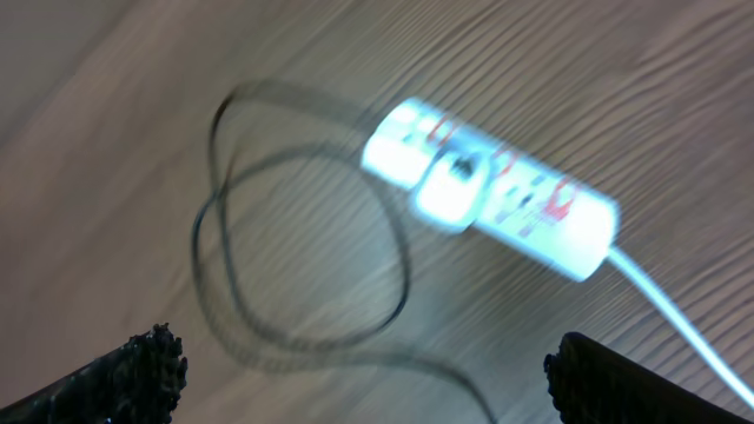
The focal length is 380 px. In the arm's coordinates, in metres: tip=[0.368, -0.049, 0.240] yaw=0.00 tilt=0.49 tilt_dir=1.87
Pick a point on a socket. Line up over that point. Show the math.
Socket: pixel (507, 193)
Where the gripper would land: (417, 259)
Gap right in the picture ≈ 0.071 m
Gap up in the picture ≈ 0.056 m
Picture right, in the arm's axes = (cos(yaw), sin(yaw)) = (cos(0.00), sin(0.00)) = (1.000, 0.000)
Picture up, in the arm's axes = (-sin(yaw), cos(yaw)) = (0.000, 1.000)
Move = gap right * picture right + gap up * picture up = 0.071 * (1.000, 0.000) + 0.056 * (0.000, 1.000) = (0.071, 0.056) m
Target = tip + move = (0.368, -0.049) + (0.071, 0.056) = (0.439, 0.007) m
Distance to move = sqrt(0.071^2 + 0.056^2) = 0.090 m
Already lined up (within 0.02 m)? 0.090 >= 0.02, so no
